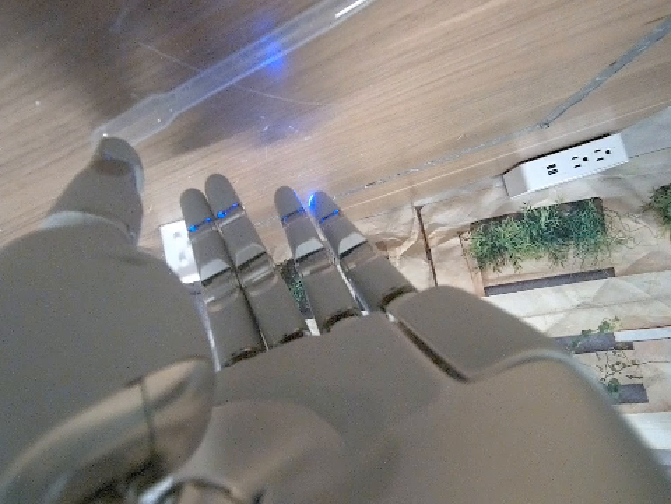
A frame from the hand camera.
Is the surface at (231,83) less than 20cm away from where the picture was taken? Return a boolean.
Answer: true
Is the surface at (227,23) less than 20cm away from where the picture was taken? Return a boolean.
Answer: true
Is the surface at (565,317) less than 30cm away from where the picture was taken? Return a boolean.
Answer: false
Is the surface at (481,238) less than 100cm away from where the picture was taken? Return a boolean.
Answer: true
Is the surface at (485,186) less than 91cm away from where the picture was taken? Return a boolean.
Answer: true
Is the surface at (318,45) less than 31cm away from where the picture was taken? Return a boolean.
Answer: true
